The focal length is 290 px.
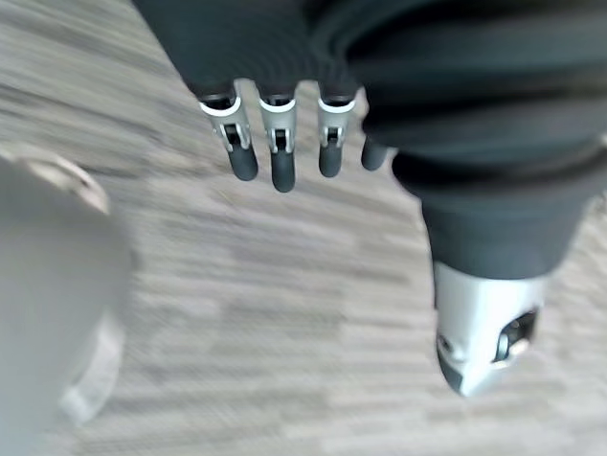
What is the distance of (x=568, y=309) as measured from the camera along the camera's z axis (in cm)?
117.1

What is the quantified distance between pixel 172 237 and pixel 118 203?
10.5 cm

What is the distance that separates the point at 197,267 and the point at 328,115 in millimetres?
502

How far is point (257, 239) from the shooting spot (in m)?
0.62

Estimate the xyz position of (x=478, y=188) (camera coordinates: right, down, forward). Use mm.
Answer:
(39, -9, 64)

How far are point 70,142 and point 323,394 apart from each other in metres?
0.71

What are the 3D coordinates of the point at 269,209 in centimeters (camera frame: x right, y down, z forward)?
(-7.6, -4.1, 64.2)

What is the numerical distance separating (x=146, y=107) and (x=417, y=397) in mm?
953

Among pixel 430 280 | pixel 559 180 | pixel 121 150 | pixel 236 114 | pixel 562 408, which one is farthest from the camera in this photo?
pixel 562 408

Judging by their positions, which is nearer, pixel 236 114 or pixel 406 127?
pixel 406 127

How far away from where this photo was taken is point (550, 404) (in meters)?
1.07

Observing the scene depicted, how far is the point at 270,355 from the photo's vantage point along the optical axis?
2.032 ft

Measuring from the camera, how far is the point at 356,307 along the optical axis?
2.371ft

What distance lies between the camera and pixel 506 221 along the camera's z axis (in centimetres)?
6.7

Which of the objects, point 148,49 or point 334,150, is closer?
point 334,150

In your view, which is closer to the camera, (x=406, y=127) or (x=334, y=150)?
(x=406, y=127)

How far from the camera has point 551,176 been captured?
55 mm

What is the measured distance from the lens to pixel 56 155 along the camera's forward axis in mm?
494

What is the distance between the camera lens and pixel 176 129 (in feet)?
1.89

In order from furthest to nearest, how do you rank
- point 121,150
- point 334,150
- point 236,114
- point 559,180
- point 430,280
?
point 430,280 → point 121,150 → point 334,150 → point 236,114 → point 559,180

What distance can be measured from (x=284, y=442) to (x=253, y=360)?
19.8cm

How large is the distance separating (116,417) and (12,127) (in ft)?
1.66

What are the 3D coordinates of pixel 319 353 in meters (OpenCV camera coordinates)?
(0.036, 0.292, 0.669)
